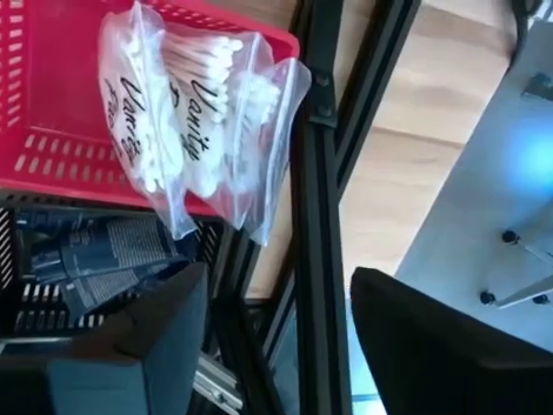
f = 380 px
To touch the red bin near (30, 105), the robot must shift its gripper 14.1 cm left, 3.6 cm up and 14.3 cm forward.
